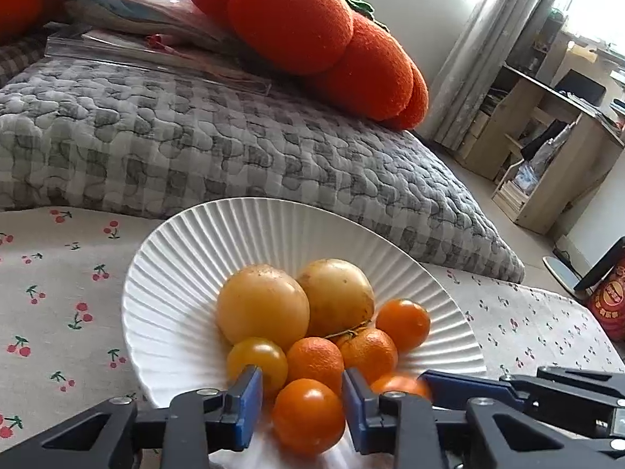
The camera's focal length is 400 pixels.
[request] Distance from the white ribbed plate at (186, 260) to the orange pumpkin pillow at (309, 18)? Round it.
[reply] 27 centimeters
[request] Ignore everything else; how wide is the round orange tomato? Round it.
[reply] 3 centimeters
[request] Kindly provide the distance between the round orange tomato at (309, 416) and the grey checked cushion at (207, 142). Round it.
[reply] 22 centimeters
